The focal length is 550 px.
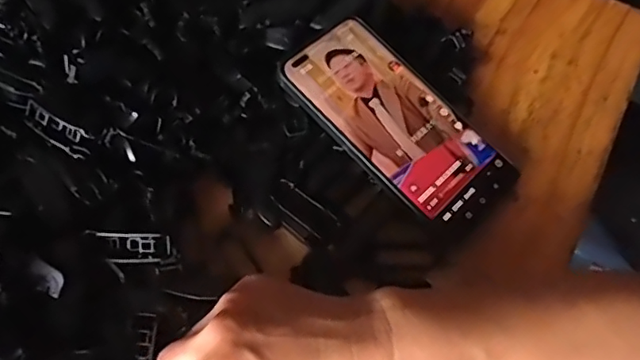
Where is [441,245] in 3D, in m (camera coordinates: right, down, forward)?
(0.076, 0.041, 0.345)

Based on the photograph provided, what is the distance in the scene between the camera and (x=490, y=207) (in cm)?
35.4

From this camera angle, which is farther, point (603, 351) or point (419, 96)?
point (419, 96)

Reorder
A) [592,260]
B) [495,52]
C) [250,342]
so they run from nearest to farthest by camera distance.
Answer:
[250,342], [495,52], [592,260]

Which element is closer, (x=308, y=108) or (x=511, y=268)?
(x=511, y=268)

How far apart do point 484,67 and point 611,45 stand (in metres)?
0.11

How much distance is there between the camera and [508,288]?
0.30 metres

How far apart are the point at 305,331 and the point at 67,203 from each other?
159mm

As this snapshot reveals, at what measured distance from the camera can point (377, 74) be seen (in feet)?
1.23

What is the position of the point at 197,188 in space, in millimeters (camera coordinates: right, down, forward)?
(-81, 6, 365)

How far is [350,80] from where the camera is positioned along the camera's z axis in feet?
1.21

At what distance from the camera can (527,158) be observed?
0.39m

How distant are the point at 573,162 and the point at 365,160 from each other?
153mm

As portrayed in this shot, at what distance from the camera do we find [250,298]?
263mm

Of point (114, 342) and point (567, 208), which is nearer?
point (114, 342)

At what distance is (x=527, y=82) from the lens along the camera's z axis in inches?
16.75

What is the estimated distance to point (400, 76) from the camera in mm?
377

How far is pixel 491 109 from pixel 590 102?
7.9 centimetres

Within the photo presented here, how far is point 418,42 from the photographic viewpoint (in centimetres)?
41.4

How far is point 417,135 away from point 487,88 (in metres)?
0.09

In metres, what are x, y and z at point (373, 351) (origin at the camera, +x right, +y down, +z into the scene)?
(0.024, 0.078, 0.249)

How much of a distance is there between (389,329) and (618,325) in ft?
0.39

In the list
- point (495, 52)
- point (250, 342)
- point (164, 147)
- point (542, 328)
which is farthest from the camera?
point (495, 52)
